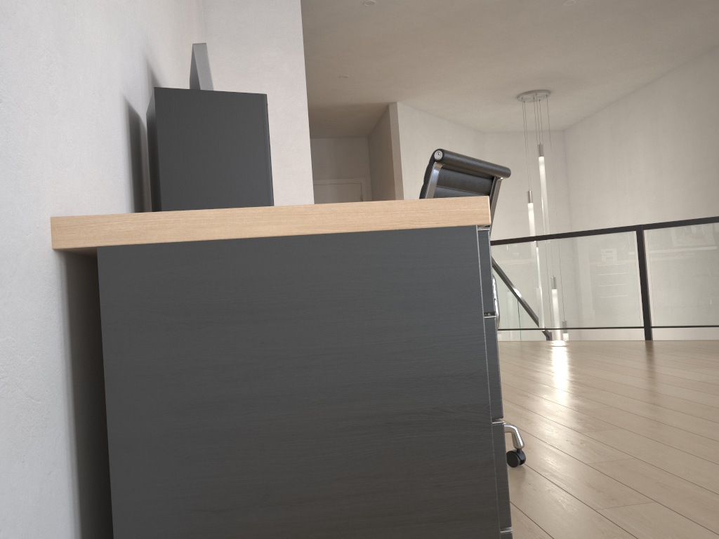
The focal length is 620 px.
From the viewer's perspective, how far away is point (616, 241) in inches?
218

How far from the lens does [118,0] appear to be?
4.33 ft

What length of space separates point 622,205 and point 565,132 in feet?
5.87

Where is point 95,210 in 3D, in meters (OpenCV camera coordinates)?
(-0.44, -0.10, 1.03)

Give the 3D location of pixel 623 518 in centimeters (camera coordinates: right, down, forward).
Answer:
(67, 63, 157)

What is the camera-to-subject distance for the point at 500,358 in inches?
191

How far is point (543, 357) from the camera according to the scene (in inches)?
186

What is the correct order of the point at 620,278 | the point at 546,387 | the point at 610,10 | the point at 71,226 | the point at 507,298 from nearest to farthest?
1. the point at 71,226
2. the point at 546,387
3. the point at 610,10
4. the point at 620,278
5. the point at 507,298

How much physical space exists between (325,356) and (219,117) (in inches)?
28.1

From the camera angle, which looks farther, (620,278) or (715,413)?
(620,278)

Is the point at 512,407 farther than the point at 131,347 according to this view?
Yes

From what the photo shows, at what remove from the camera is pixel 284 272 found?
0.85 m

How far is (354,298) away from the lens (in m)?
0.86

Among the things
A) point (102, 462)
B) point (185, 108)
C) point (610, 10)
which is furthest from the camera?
point (610, 10)

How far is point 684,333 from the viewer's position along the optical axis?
671 cm

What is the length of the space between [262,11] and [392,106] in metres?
3.38

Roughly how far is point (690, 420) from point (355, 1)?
3513 mm

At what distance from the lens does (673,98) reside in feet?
21.8

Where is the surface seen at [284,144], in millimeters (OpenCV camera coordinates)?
(-465, -775, 3871)

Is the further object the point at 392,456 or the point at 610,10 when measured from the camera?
the point at 610,10

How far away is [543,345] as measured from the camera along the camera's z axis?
5513 mm

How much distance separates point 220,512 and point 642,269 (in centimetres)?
527

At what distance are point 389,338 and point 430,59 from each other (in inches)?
212
